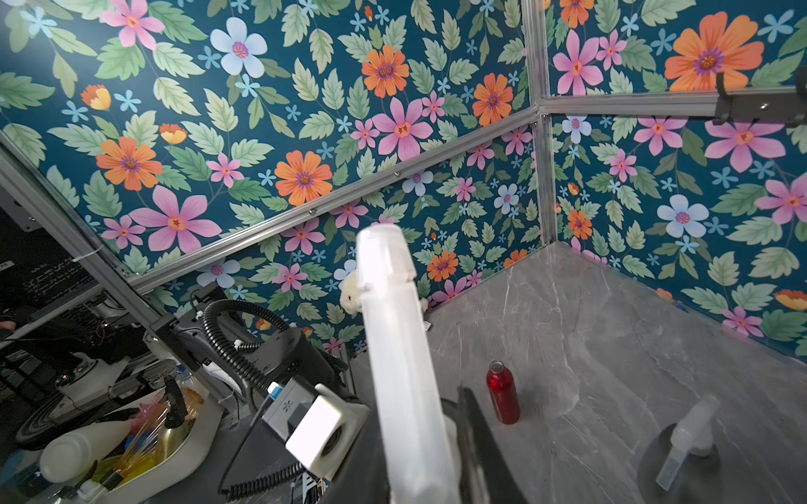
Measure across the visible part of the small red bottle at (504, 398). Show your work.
Actual size ≈ 12.0 cm
Opposite edges: (495, 361), (510, 423)
Size in the image = sqrt((510 - 495)^2 + (423 - 361)^2) = 64 px
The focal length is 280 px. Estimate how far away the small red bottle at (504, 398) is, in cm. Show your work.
Depth = focal length * actual size / size in the image = 280 * 12.0 / 64 = 52.5 cm
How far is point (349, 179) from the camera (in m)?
0.661
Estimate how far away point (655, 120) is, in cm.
53.3
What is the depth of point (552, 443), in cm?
48.1
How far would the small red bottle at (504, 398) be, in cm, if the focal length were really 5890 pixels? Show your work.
Depth = focal length * actual size / size in the image = 5890 * 12.0 / 64 = 1104.4 cm
